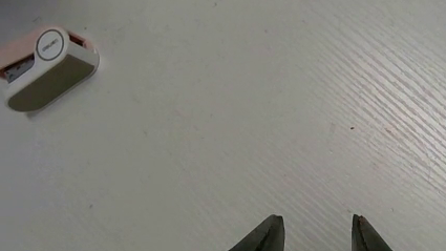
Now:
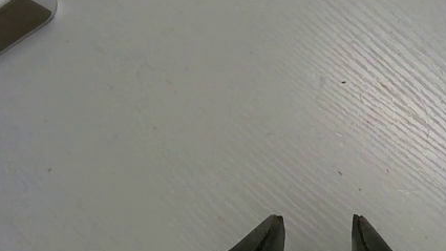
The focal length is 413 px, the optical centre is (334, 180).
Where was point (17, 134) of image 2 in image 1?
[63, 174]
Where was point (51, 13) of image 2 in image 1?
[94, 67]
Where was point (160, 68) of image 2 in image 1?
[188, 116]
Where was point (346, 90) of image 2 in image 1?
[355, 135]
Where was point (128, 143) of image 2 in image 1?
[160, 182]
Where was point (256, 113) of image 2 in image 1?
[273, 156]
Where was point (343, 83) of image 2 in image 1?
[352, 129]
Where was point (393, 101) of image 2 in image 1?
[397, 145]
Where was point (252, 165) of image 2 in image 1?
[270, 203]
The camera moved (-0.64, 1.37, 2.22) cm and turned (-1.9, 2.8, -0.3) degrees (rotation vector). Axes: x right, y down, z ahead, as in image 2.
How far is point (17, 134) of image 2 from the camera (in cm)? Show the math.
In image 1: (63, 174)
Lens distortion: too large to triangulate
Depth ≈ 24.8 cm
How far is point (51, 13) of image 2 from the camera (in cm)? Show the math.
In image 1: (94, 67)
Lens distortion: small
Corrected for the turn = (94, 67) rotated by (1.9, -2.8, 0.3) degrees = (64, 47)
Disparity in y = 47 - 13 = 34 px
Pixels from centre = 47 - 180 = -133 px
Depth = (focal length × move down - pixels from centre × move ahead) / disparity = (413 × 1.37 - (-133) × 2.22) / 34 = (565.81 - (-295.26)) / 34 = 861.07 / 34 = 25.3 cm
